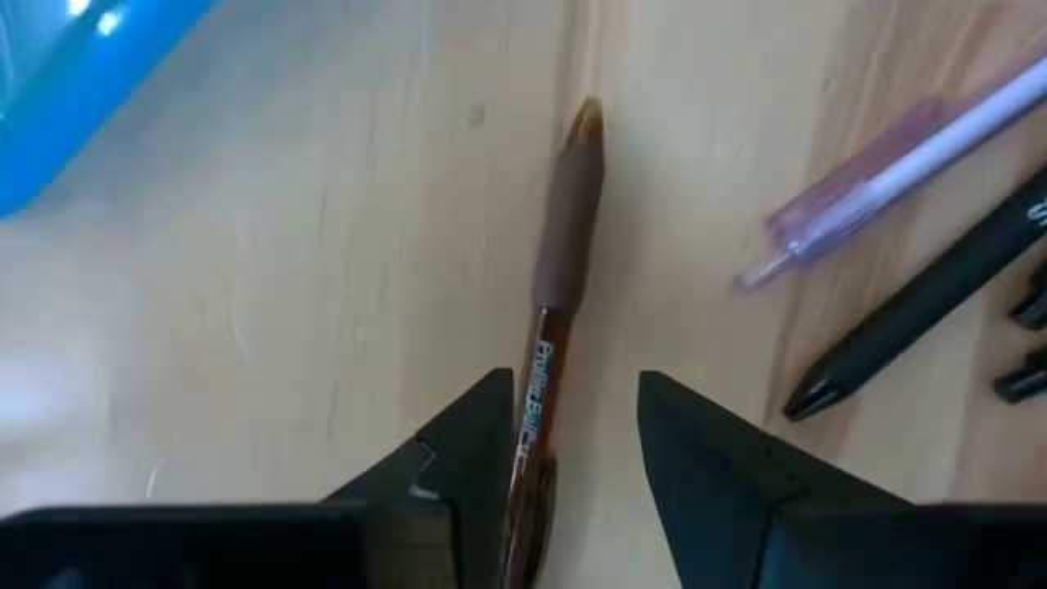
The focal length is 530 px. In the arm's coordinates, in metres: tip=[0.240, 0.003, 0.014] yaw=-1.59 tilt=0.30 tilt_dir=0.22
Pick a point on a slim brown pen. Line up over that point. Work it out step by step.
Slim brown pen: pixel (557, 280)
Going straight down, the gripper lands at: (576, 375)
Error right in the picture: about -0.004 m
Error up in the picture: about 0.022 m
Picture right, in the arm's axes = (cos(yaw), sin(yaw)) = (cos(-1.59), sin(-1.59)) = (-0.019, -1.000)
Picture up, in the arm's axes = (-sin(yaw), cos(yaw)) = (1.000, -0.019)
Move = error right * picture right + error up * picture up = -0.004 * (-0.019, -1.000) + 0.022 * (1.000, -0.019) = (0.022, 0.004) m
New position = tip + move = (0.240, 0.003) + (0.022, 0.004) = (0.262, 0.007) m
Length of the move = sqrt(0.022^2 + 0.004^2) = 0.022 m
Lined up to begin with (within 0.02 m)? 0.022 >= 0.02, so no
